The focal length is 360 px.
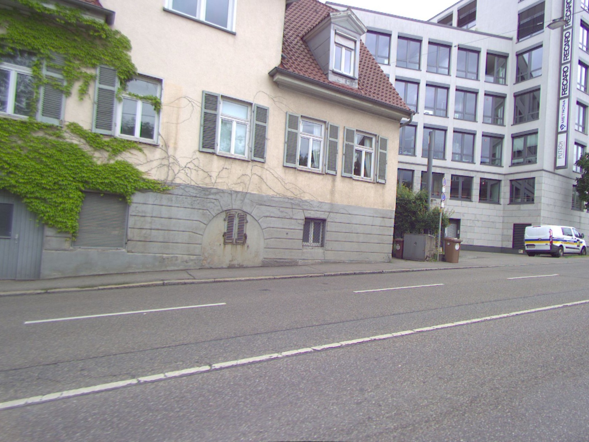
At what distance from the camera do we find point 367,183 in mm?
14207

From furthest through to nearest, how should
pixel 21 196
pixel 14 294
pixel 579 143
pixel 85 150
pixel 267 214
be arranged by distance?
pixel 579 143 → pixel 267 214 → pixel 85 150 → pixel 21 196 → pixel 14 294

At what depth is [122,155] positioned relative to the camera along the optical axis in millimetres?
10144

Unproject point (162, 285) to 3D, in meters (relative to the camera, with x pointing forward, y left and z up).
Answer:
(8.78, 3.13, -1.47)

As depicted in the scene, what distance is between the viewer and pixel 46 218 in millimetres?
9310

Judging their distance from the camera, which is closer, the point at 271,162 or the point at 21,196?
the point at 21,196

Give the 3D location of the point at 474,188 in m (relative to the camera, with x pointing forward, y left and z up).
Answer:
(29.98, -15.21, 2.64)

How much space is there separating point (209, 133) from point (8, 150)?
4851 millimetres

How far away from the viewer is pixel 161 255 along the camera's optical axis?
1066 centimetres

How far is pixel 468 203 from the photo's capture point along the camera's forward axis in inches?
1175

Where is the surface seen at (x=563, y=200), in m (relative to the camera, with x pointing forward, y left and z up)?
(29.49, -22.65, 1.66)

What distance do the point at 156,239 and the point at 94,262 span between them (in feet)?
5.29

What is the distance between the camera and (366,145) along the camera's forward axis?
14.3m

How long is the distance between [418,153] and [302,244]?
65.6ft

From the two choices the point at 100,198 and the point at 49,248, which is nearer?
the point at 49,248

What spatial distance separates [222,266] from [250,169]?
313 centimetres

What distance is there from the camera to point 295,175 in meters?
12.7

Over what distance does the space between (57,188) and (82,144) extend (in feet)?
4.08

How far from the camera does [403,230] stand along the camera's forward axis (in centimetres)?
1680

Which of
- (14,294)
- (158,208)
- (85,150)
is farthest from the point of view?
(158,208)

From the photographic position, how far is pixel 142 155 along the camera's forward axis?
1036cm

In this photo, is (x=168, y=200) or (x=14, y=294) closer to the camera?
(x=14, y=294)

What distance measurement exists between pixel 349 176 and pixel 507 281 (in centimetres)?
635
